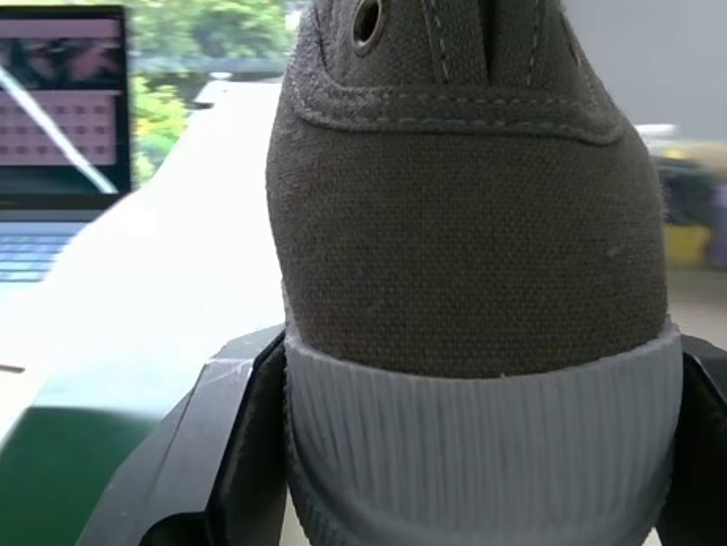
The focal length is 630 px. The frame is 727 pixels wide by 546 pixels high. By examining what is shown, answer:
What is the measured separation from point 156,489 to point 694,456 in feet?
0.202

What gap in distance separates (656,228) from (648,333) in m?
0.013

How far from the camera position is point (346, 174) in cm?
7.0

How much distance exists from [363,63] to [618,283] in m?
0.038

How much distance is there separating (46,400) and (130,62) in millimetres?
588

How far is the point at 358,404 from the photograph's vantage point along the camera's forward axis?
0.068m

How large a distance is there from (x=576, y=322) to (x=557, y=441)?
0.043ft

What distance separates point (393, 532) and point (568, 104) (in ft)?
0.170

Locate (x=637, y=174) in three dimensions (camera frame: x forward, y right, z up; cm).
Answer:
(7.2, 3.2, 1.2)

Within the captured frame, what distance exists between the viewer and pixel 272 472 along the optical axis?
0.078 meters

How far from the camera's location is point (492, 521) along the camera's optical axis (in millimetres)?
66

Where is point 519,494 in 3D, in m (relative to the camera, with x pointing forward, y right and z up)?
(0.065, 0.017, -0.024)

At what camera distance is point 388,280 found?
0.067m

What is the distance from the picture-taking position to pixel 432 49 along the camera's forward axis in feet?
0.224

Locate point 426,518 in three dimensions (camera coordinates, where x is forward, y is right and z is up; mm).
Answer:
(67, 7, -27)

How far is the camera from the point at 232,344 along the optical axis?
0.086 m

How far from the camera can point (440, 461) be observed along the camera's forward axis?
0.066 m

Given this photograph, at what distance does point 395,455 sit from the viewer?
0.067 metres
